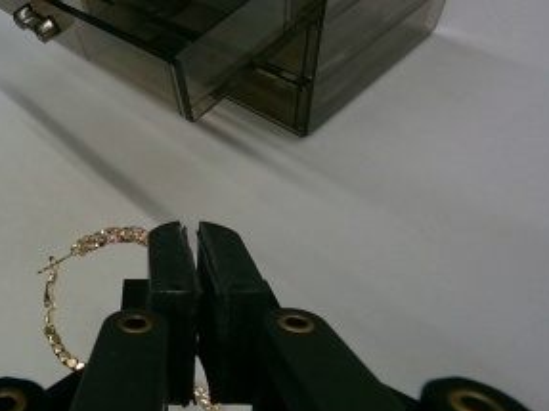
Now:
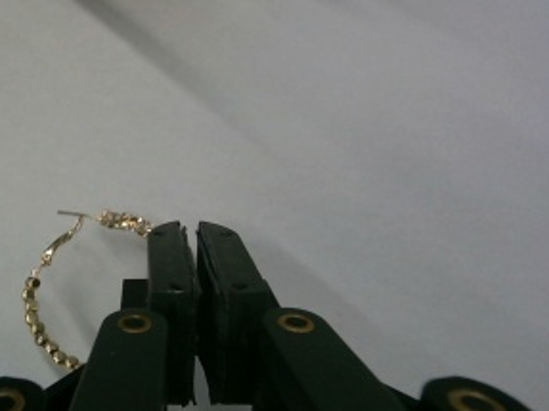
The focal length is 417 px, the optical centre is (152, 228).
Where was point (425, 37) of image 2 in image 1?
[370, 211]
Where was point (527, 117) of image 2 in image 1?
[443, 274]
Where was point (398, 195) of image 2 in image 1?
[356, 339]
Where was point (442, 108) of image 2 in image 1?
[384, 268]
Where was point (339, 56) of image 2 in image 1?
[309, 229]
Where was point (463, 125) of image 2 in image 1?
[400, 281]
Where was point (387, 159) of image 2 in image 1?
[347, 311]
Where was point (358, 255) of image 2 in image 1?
hidden
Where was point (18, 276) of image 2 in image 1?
hidden
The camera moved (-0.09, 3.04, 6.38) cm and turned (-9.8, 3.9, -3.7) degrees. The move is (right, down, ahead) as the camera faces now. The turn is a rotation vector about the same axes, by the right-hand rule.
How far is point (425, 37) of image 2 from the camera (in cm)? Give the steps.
Match in image 1: (370, 211)
Lens distortion: small
Corrected for the turn = (370, 211) rotated by (9.8, -3.9, 3.7) degrees = (342, 153)
Parallax in y = 153 − 37 = 116 px
Pixels from centre = 153 − 228 = -75 px
Depth = (focal length × move down − pixels from centre × move ahead) / parallax = (417 × 3.04 − (-75) × 6.38) / 116 = (1267.68 − (-478.5)) / 116 = 1746.18 / 116 = 15.1 cm
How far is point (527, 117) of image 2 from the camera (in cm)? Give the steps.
Match in image 1: (443, 274)
Lens distortion: small
Corrected for the turn = (443, 274) rotated by (9.8, -3.9, 3.7) degrees = (400, 219)
Parallax in x = 400 − 527 = -127 px
Pixels from centre = 400 − 152 = 248 px
Depth = (focal length × move right − pixels from centre × move ahead) / parallax = (417 × (-0.09) − 248 × 6.38) / (-127) = (-37.53 − 1582.24) / (-127) = -1619.77 / (-127) = 12.8 cm
